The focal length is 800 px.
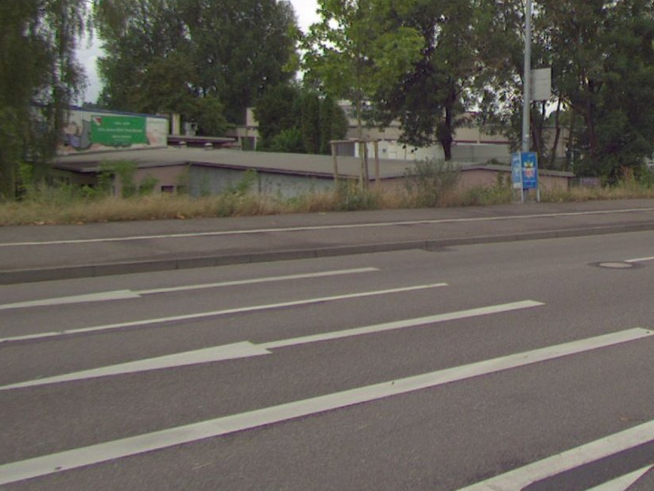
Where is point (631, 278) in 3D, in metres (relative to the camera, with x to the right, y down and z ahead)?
(3.61, 0.41, 9.12)

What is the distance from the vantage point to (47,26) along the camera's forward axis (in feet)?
126

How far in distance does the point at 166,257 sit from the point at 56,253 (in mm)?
1416

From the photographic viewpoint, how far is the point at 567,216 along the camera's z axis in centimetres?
1633

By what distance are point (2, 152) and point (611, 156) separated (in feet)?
92.7

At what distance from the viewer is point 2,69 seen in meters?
36.3

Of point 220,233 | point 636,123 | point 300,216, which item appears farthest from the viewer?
point 636,123

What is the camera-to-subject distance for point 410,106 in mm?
45631

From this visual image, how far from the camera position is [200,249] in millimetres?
11602

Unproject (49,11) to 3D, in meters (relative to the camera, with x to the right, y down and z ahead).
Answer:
(-11.96, -9.94, 36.83)

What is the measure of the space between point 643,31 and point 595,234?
27.8 meters

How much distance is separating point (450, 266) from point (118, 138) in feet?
186

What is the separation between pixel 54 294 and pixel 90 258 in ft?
5.53

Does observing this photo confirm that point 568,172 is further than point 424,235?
Yes

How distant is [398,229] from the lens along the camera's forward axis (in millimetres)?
13998

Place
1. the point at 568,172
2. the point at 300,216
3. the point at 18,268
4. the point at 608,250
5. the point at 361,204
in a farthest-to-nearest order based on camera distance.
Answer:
the point at 568,172 > the point at 361,204 > the point at 300,216 > the point at 608,250 > the point at 18,268

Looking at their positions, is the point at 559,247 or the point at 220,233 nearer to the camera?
the point at 559,247

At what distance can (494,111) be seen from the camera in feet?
134

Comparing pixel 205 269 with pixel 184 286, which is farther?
pixel 205 269

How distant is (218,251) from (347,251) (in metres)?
1.87

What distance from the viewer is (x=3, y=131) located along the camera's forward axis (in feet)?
119

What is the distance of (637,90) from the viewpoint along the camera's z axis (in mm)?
36629

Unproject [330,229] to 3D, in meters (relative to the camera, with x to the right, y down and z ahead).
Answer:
(0.11, -0.27, 13.83)
